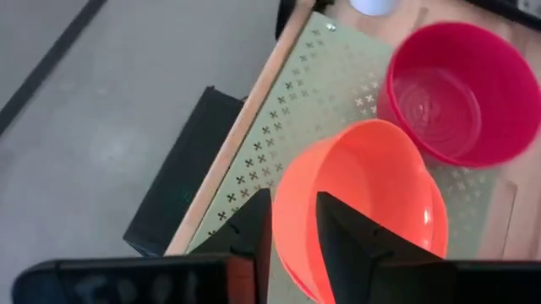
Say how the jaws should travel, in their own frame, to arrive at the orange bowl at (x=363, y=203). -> Right: 61 mm, then down: 53 mm, then forward: 93 mm
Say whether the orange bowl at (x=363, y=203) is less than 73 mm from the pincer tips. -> No
